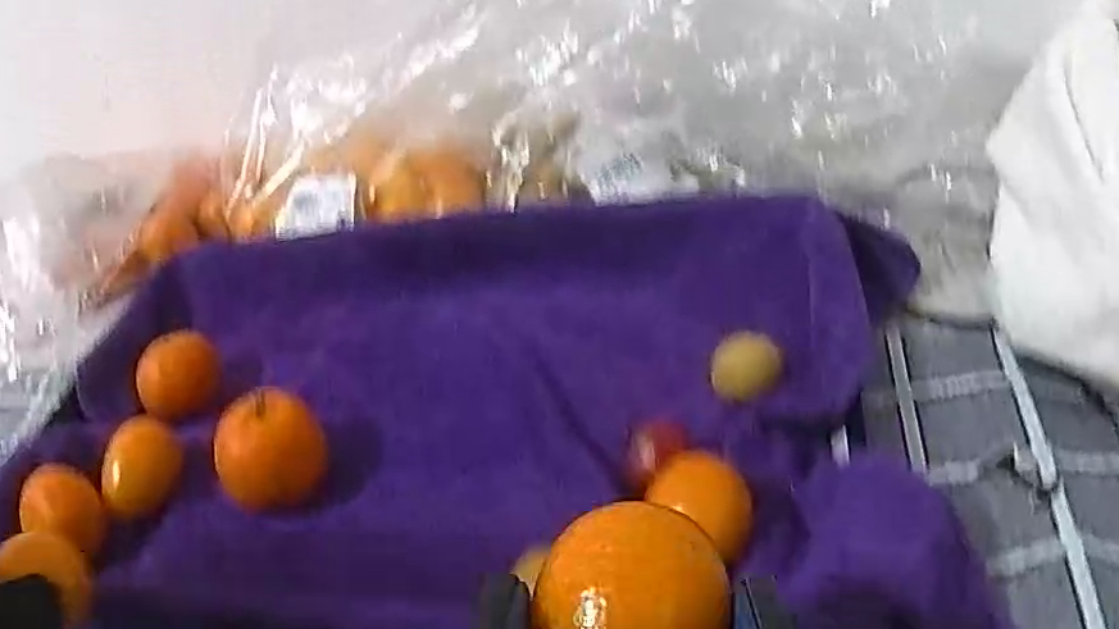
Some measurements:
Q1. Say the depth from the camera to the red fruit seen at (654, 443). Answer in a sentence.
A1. The camera sees the red fruit seen at (654, 443) at a depth of 9.6 inches.

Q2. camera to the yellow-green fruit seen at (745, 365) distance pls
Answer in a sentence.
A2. The distance from the camera to the yellow-green fruit seen at (745, 365) is 10.5 inches.

